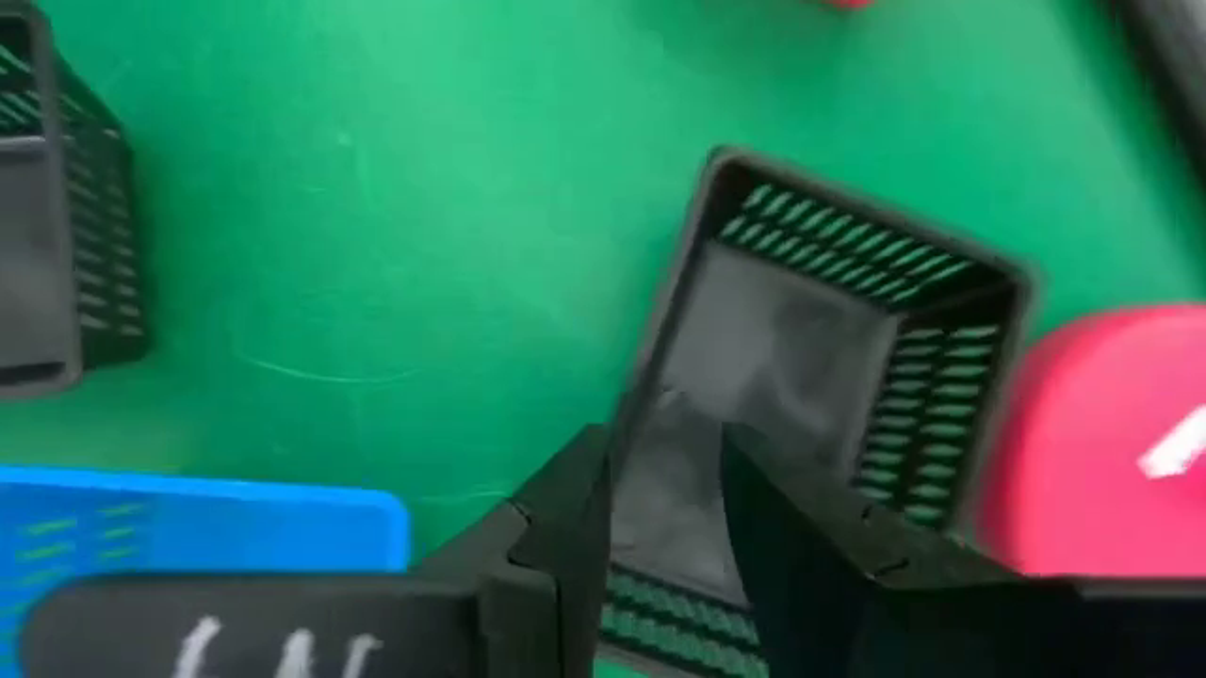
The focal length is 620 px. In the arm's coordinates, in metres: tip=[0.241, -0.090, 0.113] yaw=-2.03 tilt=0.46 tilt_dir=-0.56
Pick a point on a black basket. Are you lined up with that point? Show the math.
Black basket: pixel (839, 319)
Where the gripper would land: (621, 426)
Gap right in the image ~ 0.083 m
Gap up in the image ~ 0.040 m
Image right, in the arm's axes = (cos(yaw), sin(yaw)) = (cos(-2.03), sin(-2.03)) = (-0.443, -0.896)
Image up, in the arm's axes = (-sin(yaw), cos(yaw)) = (0.896, -0.443)
Move = gap right * image right + gap up * image up = 0.083 * (-0.443, -0.896) + 0.040 * (0.896, -0.443) = (-0.001, -0.092) m
New position = tip + move = (0.241, -0.090) + (-0.001, -0.092) = (0.240, -0.182) m
Length of the move = sqrt((-0.001)**2 + (-0.092)**2) = 0.092 m
Lined up (within 0.02 m)? 0.092 >= 0.02, so no
